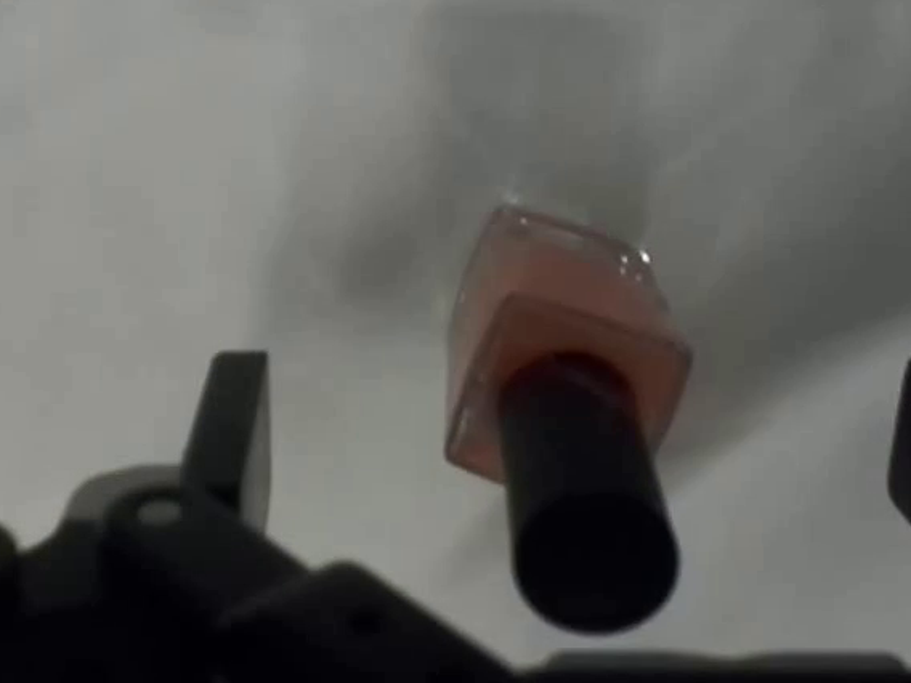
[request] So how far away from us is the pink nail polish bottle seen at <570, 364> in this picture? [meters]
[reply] 0.152
